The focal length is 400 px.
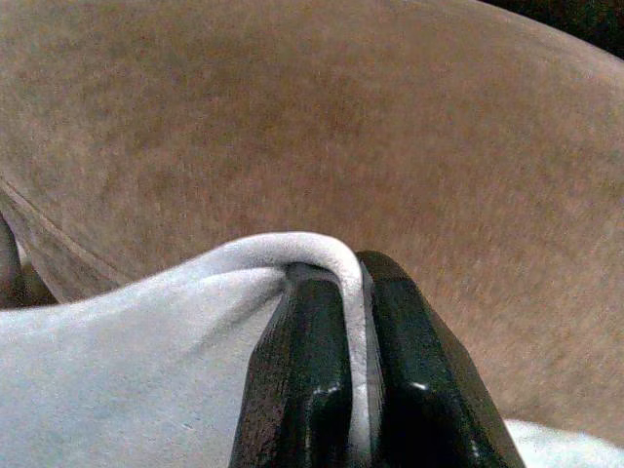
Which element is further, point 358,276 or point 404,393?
point 358,276

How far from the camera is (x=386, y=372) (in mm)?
62

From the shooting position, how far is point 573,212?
0.530 ft

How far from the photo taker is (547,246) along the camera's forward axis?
0.15 m

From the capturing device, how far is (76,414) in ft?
0.35

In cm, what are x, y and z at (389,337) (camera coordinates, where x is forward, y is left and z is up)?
(6.5, -1.3, -1.8)

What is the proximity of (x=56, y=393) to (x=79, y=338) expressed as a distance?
1.5cm

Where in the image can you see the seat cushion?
[292,118]

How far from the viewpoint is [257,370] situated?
0.07 meters

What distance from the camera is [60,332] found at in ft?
0.38

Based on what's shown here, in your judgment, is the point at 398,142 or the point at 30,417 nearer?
the point at 30,417

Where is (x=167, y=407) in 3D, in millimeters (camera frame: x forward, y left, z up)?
(99, 37, -45)

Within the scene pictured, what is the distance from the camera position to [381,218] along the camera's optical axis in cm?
14.7

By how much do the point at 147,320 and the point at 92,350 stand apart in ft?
0.06

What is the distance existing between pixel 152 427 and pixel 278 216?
70 millimetres

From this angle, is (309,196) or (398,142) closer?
(309,196)

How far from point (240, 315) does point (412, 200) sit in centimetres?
8.8

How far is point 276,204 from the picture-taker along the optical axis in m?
0.14
